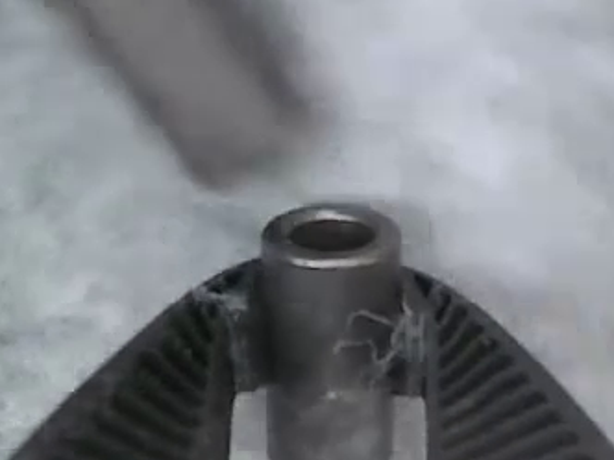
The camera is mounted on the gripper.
What depth would a depth sensor at the camera report for the surface at (x=454, y=13)? -> 0.113 m
Please report the distance between the lens and the surface at (x=161, y=344). -> 0.107 m
How far back from the lens is the surface at (x=147, y=266)? -> 0.130 m
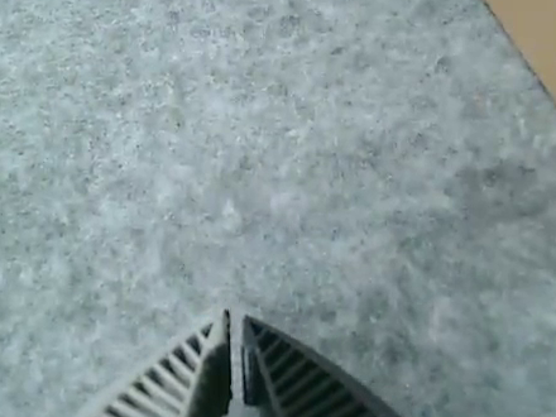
What depth would a depth sensor at the camera report for the grey mat at (x=140, y=120)? -> 0.206 m
Please report the distance between the lens and the surface at (x=162, y=172). -> 0.196 m
How far back from the lens is the surface at (x=240, y=190)? -> 0.190 m
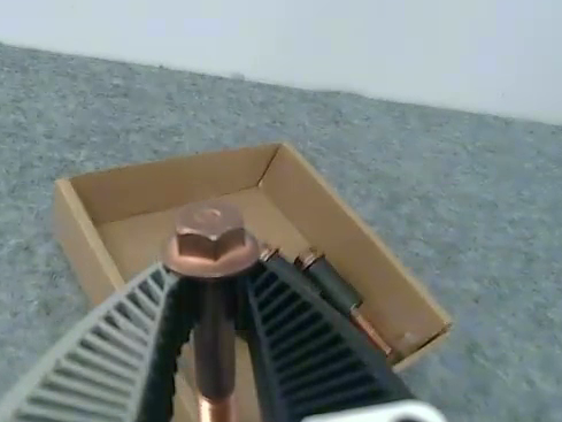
What depth would a depth sensor at the camera report for the copper bolt at (x=208, y=317)? -> 0.117 m
Please report the distance between the lens and the surface at (x=515, y=139). -> 0.627 m
How far back from the lens is the surface at (x=161, y=1)? -> 0.410 m
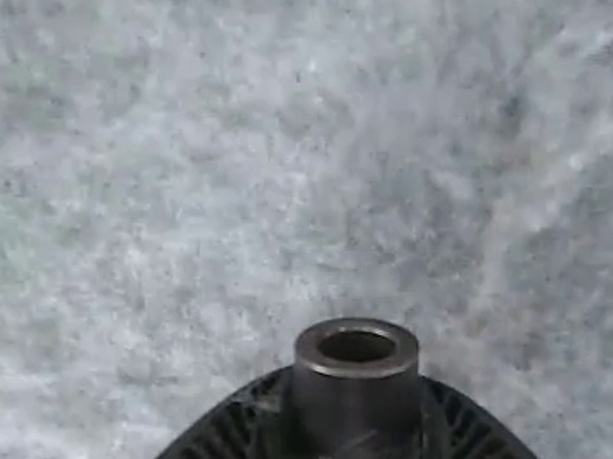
What depth would a depth sensor at the camera report for the dark sleeve at (x=352, y=440)? -> 0.108 m
Please report the distance between the lens and the surface at (x=346, y=23). -> 0.132 m
How far back from the lens is the surface at (x=306, y=32)? -> 0.133 m
